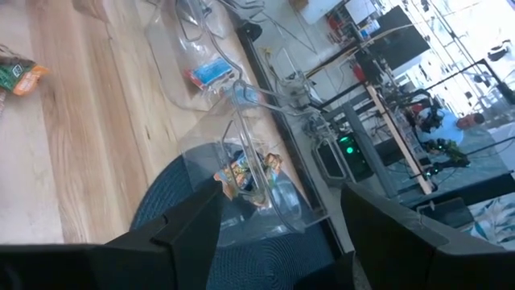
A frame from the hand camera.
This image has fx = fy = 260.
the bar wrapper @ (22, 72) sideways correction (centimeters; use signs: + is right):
-20.4
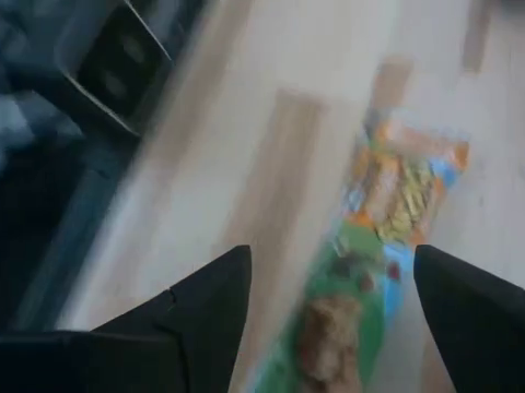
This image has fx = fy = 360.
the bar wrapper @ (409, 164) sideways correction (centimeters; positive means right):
+3.1
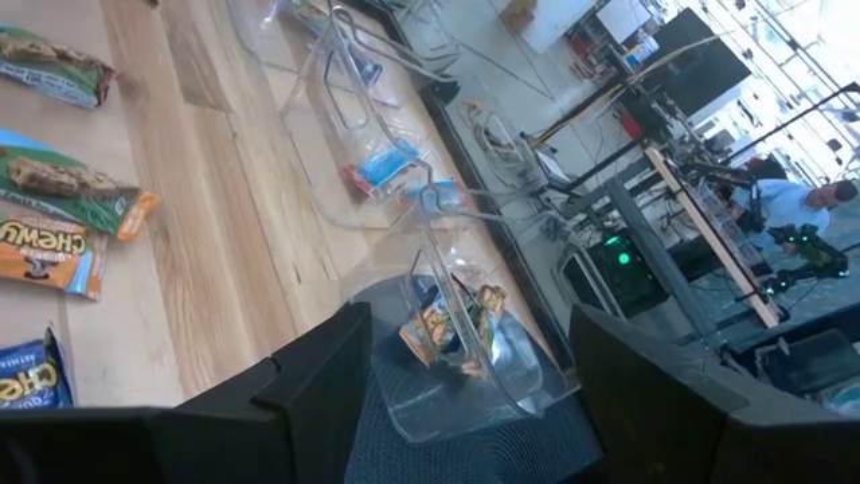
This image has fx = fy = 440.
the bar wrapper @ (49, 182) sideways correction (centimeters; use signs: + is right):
-21.1
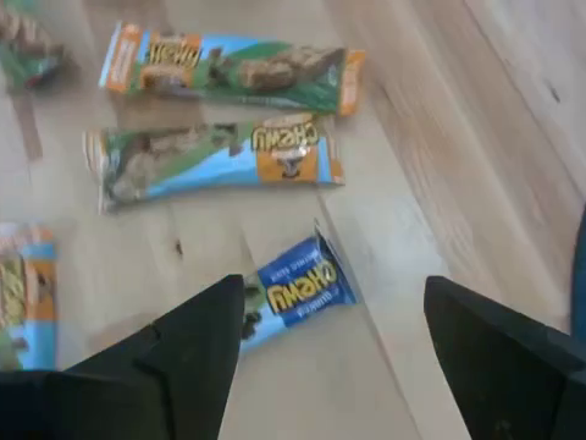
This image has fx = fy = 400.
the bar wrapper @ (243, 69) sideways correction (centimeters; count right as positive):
-3.9
